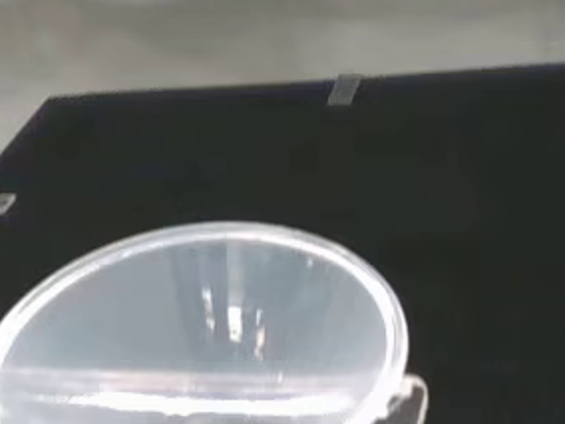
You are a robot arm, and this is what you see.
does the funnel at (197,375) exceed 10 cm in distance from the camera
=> yes
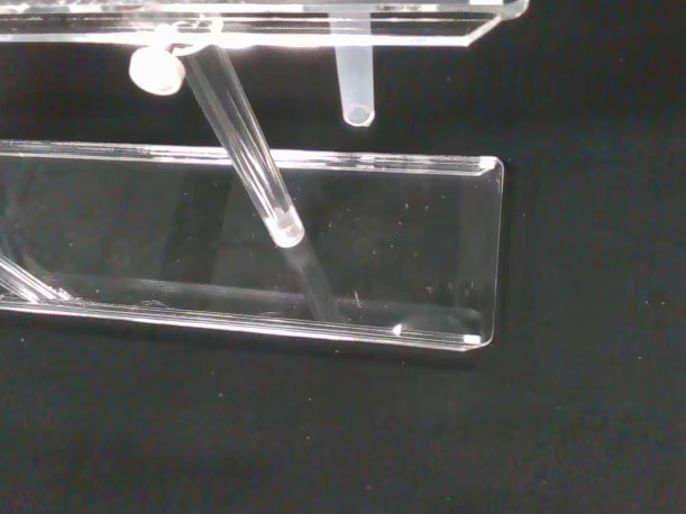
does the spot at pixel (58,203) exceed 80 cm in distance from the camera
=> no
